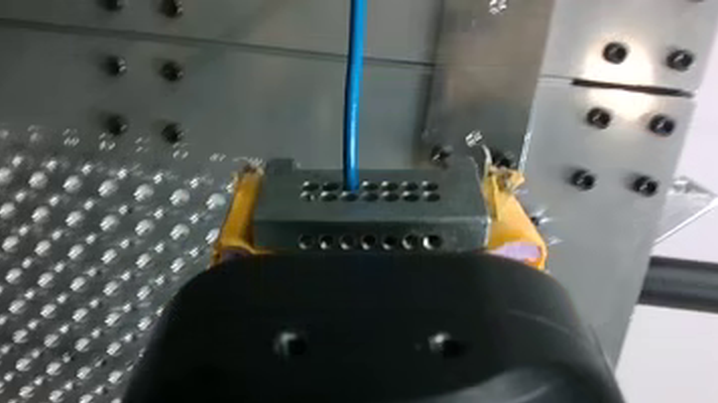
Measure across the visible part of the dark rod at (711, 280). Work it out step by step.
Real size ≈ 2.7 cm
Opposite edges: (708, 310), (713, 264)
Apparent size = √((713 - 708)² + (310 - 264)²) = 46 px
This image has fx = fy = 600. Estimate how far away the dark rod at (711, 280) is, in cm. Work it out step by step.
Distance = focal length · real size / apparent size = 600 · 2.7 / 46 = 35.2 cm
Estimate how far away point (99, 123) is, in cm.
32.2
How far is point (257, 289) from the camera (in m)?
0.08
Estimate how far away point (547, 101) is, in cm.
29.5
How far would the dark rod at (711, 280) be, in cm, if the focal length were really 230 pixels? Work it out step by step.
Distance = focal length · real size / apparent size = 230 · 2.7 / 46 = 13.5 cm
